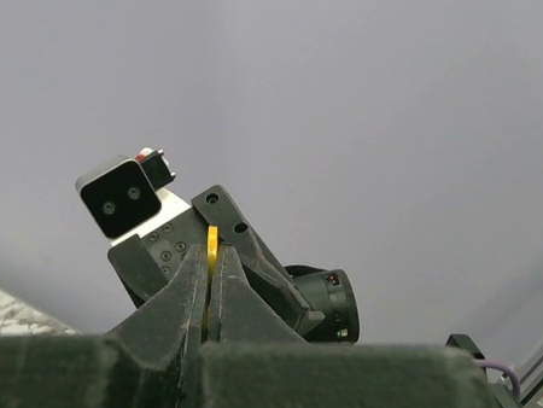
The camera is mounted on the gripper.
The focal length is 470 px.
<question>Which sits in front relative to the camera, the point at (x=415, y=93) or the point at (x=244, y=239)? Tell me briefly.</question>
<answer>The nearer one is the point at (x=244, y=239).</answer>
<question>Find the distance between the point at (x=379, y=93) and the camera. Tell me briefly.</question>
<answer>It's roughly 64.1 cm from the lens.</answer>
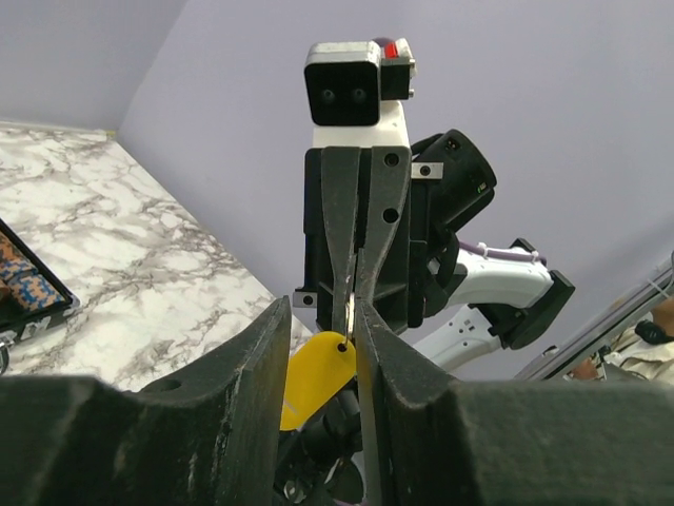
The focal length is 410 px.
<question>Which sits in front relative to the camera, the point at (x=411, y=291) or the point at (x=431, y=290)? Tell me briefly.</question>
<answer>The nearer one is the point at (x=411, y=291).</answer>
<question>Find the distance between the point at (x=245, y=38) and the camera. Tell me briefly.</question>
<answer>It's roughly 83.5 cm from the lens.</answer>
